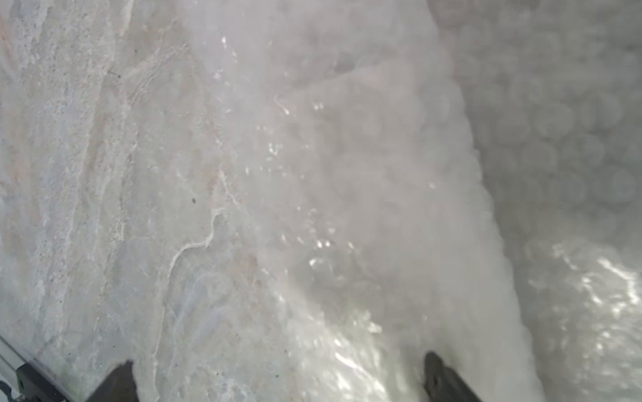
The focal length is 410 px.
I want to know how far pixel (13, 118) is from pixel (614, 64).
1) 0.079 m
2) 0.371 m
3) 0.172 m
=> 2)
I want to know how far pixel (239, 287) is from pixel (190, 116).
1) 0.188 m
2) 0.040 m
3) 0.087 m
=> 3)
I want to know how far pixel (42, 389) is from pixel (633, 105).
1) 0.180 m
2) 0.495 m
3) 0.819 m
4) 0.299 m
=> 2)
Pixel (239, 287) or pixel (13, 118), farther from camera?
1) pixel (239, 287)
2) pixel (13, 118)
=> 2)
depth of pixel (190, 116)
1) 1.597 m
2) 0.203 m
3) 0.803 m
4) 0.403 m
=> 2)
Okay, pixel (42, 389) versus pixel (610, 108): which one's closer to the camera?
1) pixel (610, 108)
2) pixel (42, 389)
=> 1)
